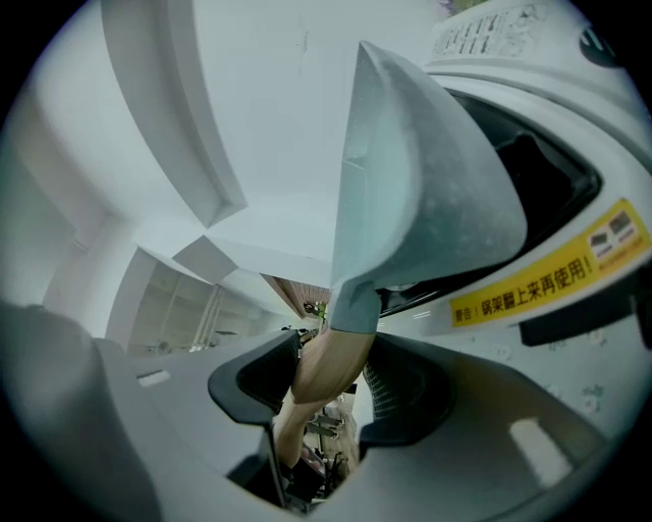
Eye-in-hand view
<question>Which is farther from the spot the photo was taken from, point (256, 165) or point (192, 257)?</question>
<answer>Point (192, 257).</answer>
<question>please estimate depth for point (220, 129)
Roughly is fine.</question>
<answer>About 13 in.</answer>
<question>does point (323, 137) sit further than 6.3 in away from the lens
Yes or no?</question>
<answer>Yes.</answer>
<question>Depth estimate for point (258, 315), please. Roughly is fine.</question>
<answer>About 178 in.</answer>
